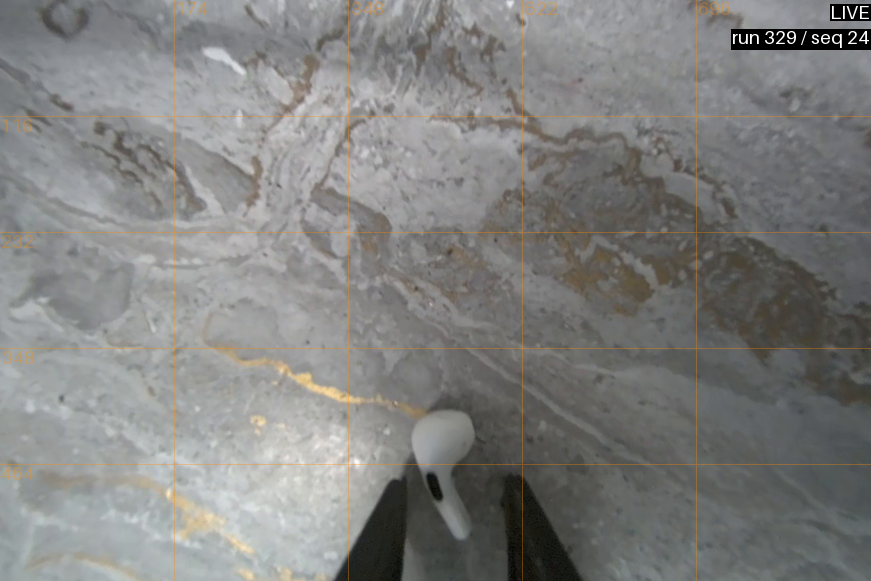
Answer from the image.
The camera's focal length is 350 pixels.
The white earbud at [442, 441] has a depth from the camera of 9.3 centimetres.
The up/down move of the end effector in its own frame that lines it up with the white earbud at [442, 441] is 1.4 centimetres up.
